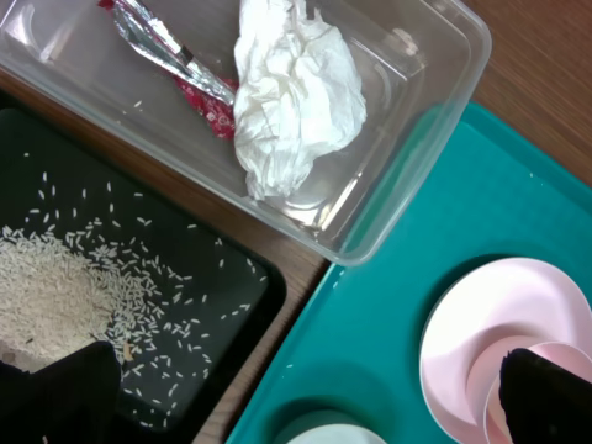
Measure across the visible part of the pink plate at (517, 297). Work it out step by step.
True size ≈ 18.2 cm
Edges: (425, 396), (574, 283)
Apparent size = √((574 - 425)² + (396 - 283)²) = 187 px
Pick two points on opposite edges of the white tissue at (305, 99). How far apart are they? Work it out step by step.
True size ≈ 10.0 cm
Edges: (236, 99), (364, 99)
Apparent size = 364 - 236 = 128 px
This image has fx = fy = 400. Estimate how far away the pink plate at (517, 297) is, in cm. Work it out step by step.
Depth = focal length · true size / apparent size = 400 · 18.2 / 187 = 38.9 cm
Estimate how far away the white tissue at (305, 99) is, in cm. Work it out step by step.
Depth = focal length · true size / apparent size = 400 · 10.0 / 128 = 31.2 cm
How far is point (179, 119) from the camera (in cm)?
32.0
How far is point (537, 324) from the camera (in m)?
0.391
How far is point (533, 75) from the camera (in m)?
0.386
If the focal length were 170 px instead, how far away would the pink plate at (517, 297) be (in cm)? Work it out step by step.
Depth = focal length · true size / apparent size = 170 · 18.2 / 187 = 16.5 cm
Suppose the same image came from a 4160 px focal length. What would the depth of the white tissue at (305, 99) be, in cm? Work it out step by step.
Depth = focal length · true size / apparent size = 4160 · 10.0 / 128 = 325.0 cm
